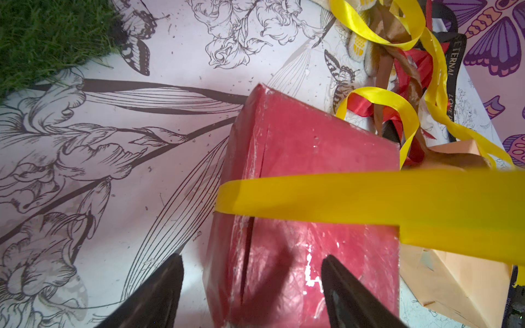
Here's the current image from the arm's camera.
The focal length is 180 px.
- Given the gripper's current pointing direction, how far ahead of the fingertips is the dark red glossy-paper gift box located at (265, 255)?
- ~0.3 inches
